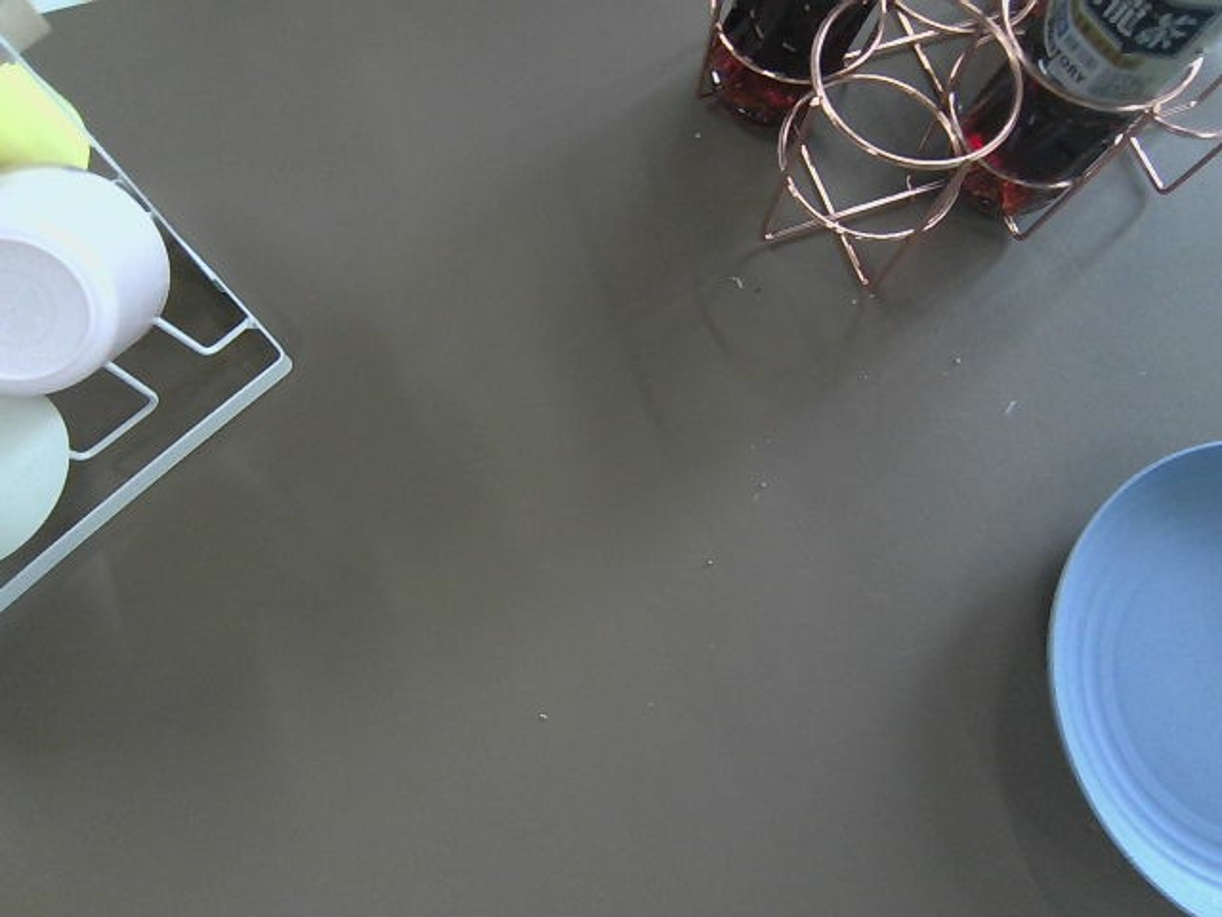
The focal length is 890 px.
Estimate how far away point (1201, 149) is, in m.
0.489
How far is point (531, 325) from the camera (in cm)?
44.2
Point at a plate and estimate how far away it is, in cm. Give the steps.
Location: (1135, 639)
Endpoints: (1135, 476), (1135, 866)
Apparent span = 866 − 476 = 390 px
Real span ≈ 16.8 cm
Distance from the camera = focal length × real span ÷ apparent span = 890 × 16.8 ÷ 390 = 38.3 cm
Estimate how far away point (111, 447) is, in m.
0.412
